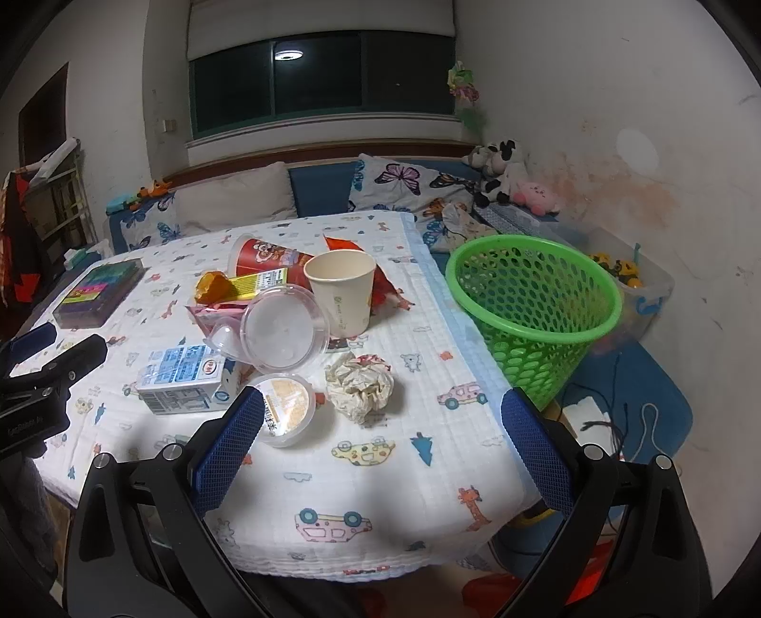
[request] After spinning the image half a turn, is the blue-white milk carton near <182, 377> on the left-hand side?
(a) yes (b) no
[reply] b
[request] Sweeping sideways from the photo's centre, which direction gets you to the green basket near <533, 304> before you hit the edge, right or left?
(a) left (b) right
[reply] b
